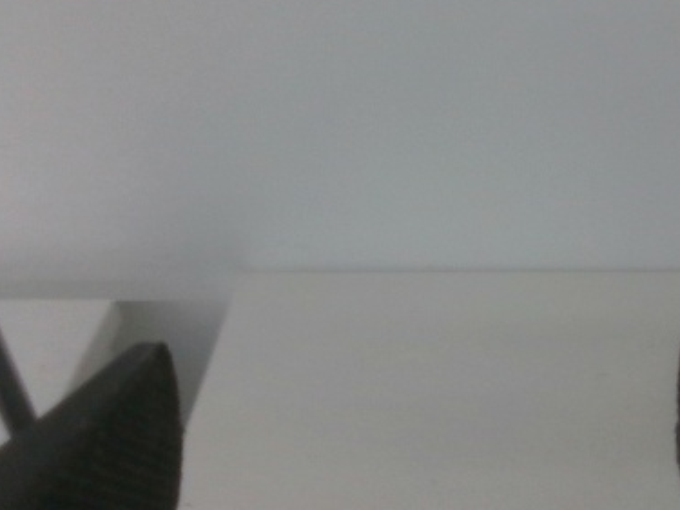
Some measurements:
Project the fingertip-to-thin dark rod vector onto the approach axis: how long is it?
0.300 m

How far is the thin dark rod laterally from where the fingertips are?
Left: 0.235 m

